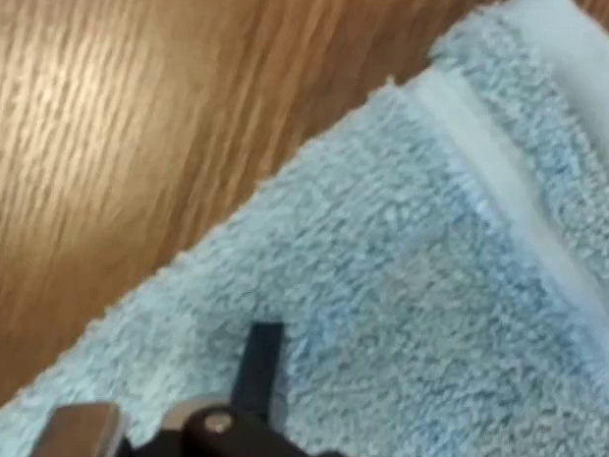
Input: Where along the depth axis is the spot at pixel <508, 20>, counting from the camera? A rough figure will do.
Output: 0.15 m
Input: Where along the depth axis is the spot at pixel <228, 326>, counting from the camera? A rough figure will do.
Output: 0.17 m
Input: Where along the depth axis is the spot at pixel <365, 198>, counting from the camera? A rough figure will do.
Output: 0.16 m
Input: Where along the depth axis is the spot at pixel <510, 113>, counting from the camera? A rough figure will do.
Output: 0.15 m
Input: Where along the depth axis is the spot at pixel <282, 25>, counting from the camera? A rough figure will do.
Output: 0.16 m
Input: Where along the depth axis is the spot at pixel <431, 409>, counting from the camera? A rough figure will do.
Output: 0.17 m
